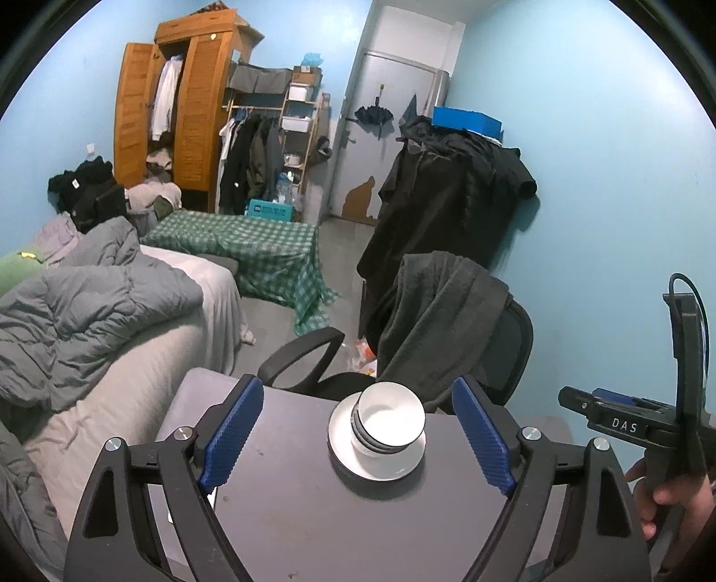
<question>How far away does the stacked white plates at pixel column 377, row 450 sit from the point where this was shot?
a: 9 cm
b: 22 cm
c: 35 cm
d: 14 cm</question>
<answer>c</answer>
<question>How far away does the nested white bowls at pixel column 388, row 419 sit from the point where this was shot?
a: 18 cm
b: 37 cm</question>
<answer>b</answer>
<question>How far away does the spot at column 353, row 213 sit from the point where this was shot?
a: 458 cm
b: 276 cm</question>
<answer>b</answer>
